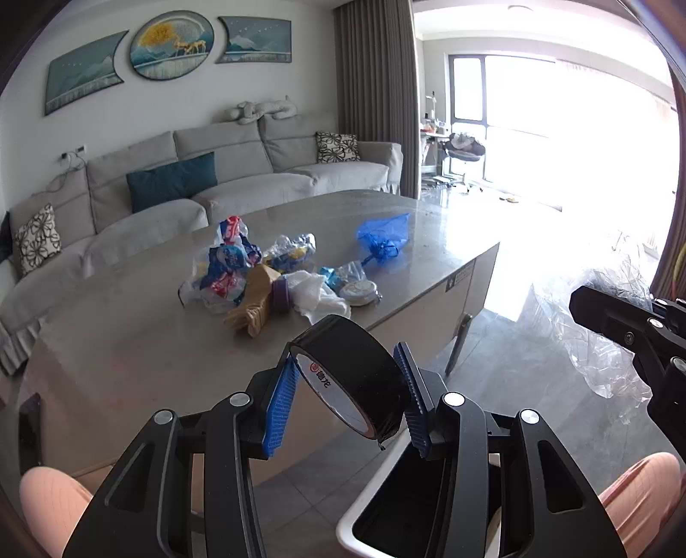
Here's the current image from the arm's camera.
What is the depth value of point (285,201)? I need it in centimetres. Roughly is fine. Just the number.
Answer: 157
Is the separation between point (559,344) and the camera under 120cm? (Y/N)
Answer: Y.
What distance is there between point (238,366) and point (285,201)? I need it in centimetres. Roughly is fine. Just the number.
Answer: 145
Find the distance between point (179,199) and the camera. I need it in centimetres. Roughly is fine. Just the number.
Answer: 145
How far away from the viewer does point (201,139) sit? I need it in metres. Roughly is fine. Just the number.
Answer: 1.60
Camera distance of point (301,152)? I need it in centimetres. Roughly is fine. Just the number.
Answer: 209
